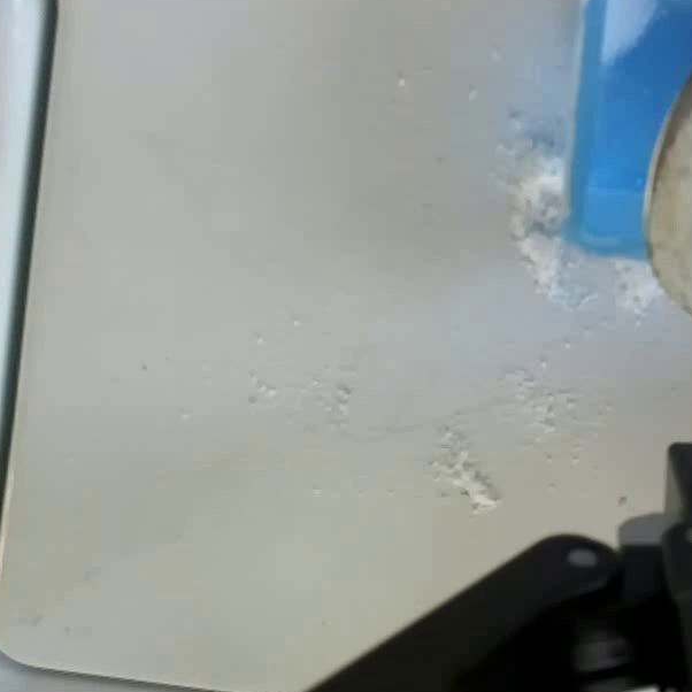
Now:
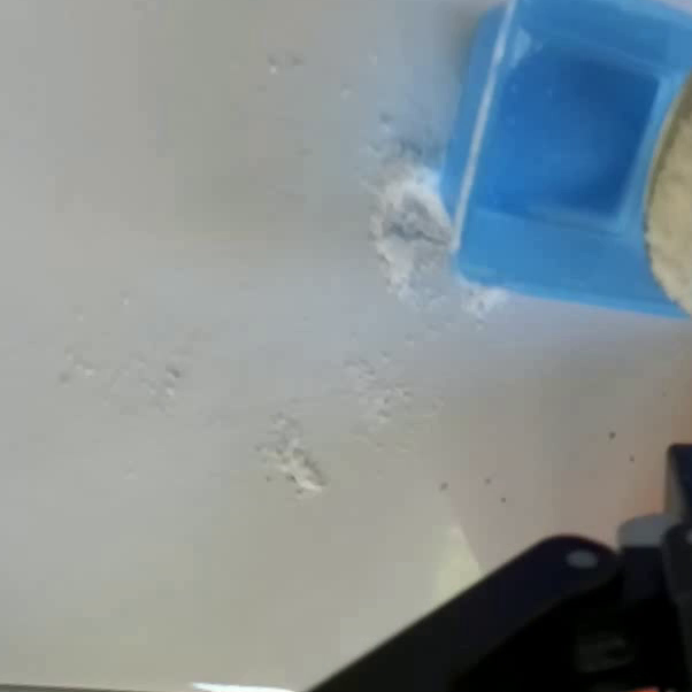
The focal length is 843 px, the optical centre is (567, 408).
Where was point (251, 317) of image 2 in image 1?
[407, 330]
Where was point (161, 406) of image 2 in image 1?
[336, 422]
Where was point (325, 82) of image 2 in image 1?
[453, 88]
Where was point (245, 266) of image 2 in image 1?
[397, 279]
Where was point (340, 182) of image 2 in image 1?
[478, 186]
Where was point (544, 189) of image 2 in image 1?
hidden
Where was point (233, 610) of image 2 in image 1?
hidden
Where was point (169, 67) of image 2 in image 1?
[310, 96]
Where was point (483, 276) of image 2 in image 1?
[599, 248]
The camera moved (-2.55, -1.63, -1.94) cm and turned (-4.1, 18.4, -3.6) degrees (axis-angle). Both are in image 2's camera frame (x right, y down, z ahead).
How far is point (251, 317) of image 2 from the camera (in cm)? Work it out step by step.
Match in image 1: (407, 330)
Lens distortion: small
Without the rotation = (407, 330) rotated by (4.1, -18.4, 3.6) degrees = (102, 234)
Shift in x = 102 - 251 = -149 px
Pixels from centre = 102 - 567 = -465 px
Depth = (focal length * move right - pixels from centre * move ahead) / shift = (843 * (-2.55) - (-465) * (-1.94)) / (-149) = (-2149.65 - 902.1) / (-149) = -3051.75 / (-149) = 20.5 cm
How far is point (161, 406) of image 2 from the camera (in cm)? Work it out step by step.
Match in image 1: (336, 422)
Lens distortion: small
Without the rotation = (336, 422) rotated by (4.1, -18.4, 3.6) degrees = (5, 332)
Shift in x = 5 - 161 = -156 px
Pixels from centre = 5 - 567 = -562 px
Depth = (focal length * move right - pixels from centre * move ahead) / shift = (843 * (-2.55) - (-562) * (-1.94)) / (-156) = (-2149.65 - 1090.28) / (-156) = -3239.93 / (-156) = 20.8 cm
